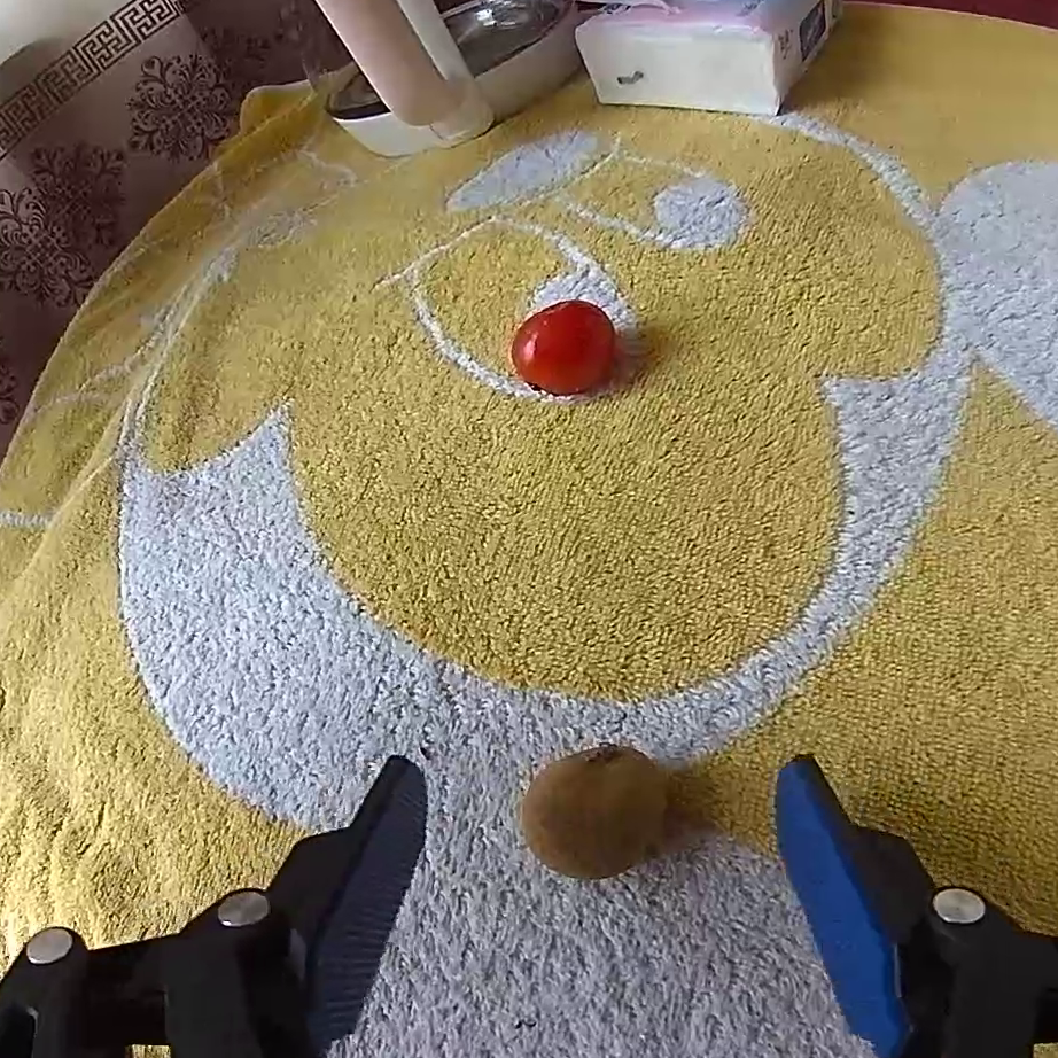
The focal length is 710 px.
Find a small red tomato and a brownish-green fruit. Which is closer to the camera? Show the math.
Small red tomato: at (560, 345), depth: about 18.5 cm
Brownish-green fruit: at (592, 811), depth: about 12.7 cm
Comparison: 12.7 < 18.5
Closer to the camera: brownish-green fruit
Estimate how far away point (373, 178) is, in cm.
30.6
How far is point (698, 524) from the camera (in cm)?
17.1
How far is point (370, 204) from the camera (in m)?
0.29
